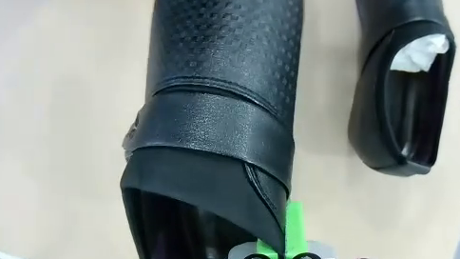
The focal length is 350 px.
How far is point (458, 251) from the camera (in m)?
1.437
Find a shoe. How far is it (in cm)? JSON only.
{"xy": [398, 107], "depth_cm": 31.2}
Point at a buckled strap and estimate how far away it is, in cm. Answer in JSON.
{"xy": [196, 121], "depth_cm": 11.8}
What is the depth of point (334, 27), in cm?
32.7
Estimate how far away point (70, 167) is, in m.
0.326
